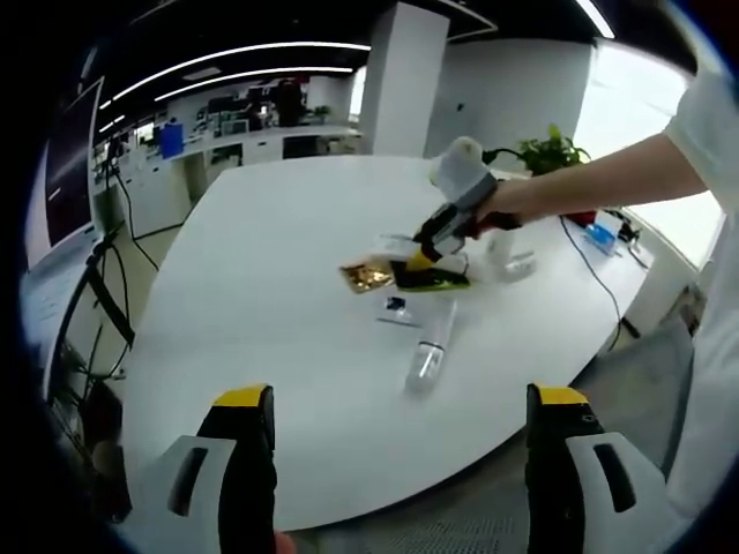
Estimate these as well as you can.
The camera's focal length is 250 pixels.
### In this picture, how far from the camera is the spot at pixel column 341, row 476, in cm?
15.2 centimetres

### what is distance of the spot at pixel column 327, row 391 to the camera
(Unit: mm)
214 millimetres

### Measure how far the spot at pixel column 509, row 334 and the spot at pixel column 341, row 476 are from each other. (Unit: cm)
26.6 centimetres

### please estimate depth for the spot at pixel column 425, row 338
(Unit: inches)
9.8 inches

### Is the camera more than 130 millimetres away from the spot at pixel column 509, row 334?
yes

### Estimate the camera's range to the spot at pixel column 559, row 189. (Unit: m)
0.230 metres

